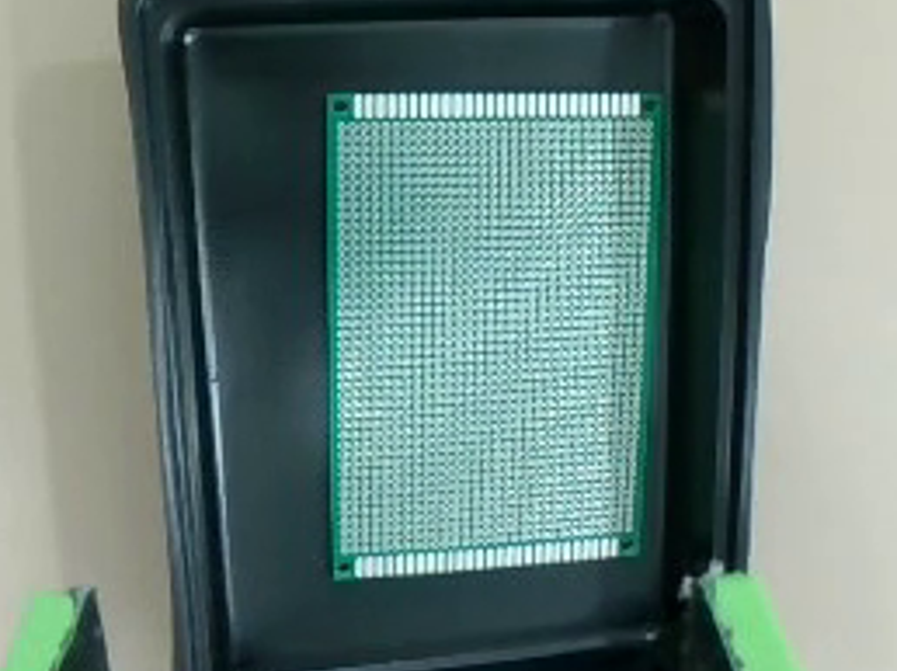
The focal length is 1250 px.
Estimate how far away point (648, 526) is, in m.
0.313
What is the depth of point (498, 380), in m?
0.299
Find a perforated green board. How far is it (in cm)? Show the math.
Location: (491, 220)
Endpoints: (495, 95), (495, 568)
Size in pixels = 568 - 95 = 473 px
True size ≈ 11.8 cm
Distance from the camera = focal length · true size / size in pixels = 1250 · 11.8 / 473 = 31.2 cm
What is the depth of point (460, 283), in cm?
29.3
